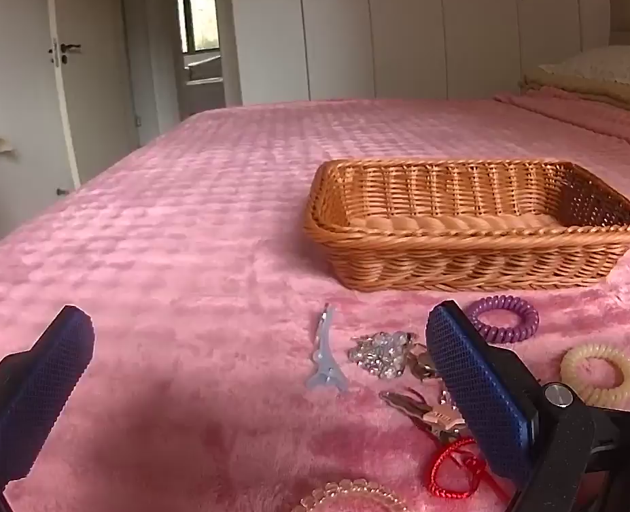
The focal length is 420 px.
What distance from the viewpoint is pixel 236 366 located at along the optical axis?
24.4 cm

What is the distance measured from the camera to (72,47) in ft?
5.915

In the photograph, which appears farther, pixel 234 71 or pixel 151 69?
pixel 151 69

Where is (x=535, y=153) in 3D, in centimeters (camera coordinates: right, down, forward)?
(40.5, -16.8, 66.8)

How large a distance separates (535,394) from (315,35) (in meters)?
2.174

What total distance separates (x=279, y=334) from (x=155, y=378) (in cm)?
8.6

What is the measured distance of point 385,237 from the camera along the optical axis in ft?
0.885

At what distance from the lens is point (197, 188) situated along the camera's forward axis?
1.829 feet

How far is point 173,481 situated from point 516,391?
6.26 inches

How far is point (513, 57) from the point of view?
1992 millimetres

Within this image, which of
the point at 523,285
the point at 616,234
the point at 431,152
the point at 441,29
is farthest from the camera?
the point at 441,29

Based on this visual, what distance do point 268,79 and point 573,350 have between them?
2.067 metres

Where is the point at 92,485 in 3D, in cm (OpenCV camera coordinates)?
(-9.9, 11.4, 15.7)

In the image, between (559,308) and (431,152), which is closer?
(559,308)

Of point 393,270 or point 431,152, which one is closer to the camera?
point 393,270

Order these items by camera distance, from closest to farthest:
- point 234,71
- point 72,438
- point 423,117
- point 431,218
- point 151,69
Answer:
point 72,438, point 431,218, point 423,117, point 234,71, point 151,69

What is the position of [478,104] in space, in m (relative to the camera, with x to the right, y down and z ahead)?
(0.555, -0.476, 1.245)

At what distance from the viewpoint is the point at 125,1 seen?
3.102 meters

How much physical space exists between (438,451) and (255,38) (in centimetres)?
213.0

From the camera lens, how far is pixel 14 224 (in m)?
1.597

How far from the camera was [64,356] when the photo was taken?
8.8cm

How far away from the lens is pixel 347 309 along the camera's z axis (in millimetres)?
301

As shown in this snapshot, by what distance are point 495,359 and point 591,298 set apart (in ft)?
0.876
